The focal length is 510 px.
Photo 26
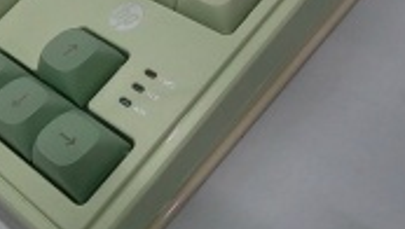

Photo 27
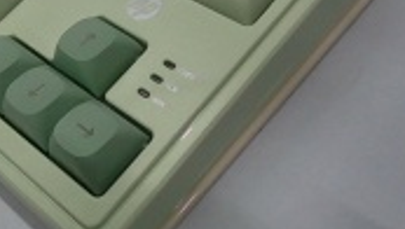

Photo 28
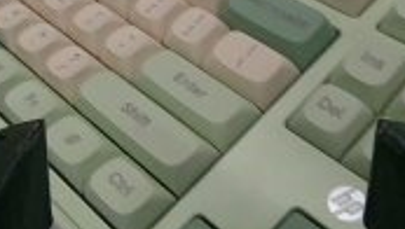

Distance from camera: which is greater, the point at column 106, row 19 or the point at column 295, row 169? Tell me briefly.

It would be the point at column 106, row 19.

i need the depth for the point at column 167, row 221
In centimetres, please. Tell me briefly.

About 14.2 cm from the camera.

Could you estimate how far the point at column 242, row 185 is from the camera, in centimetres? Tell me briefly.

That's 14.5 cm.

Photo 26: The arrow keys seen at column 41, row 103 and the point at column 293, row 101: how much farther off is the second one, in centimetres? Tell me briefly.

It's 2.6 cm farther away.

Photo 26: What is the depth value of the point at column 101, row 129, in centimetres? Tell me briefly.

About 11.9 cm from the camera.

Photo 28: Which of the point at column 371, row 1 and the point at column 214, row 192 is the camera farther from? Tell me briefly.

That would be the point at column 371, row 1.

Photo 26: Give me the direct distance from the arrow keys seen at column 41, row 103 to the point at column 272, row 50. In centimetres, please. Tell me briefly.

About 6.2 cm apart.

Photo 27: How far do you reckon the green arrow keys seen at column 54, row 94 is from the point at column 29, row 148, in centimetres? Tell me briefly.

About 1.5 cm.

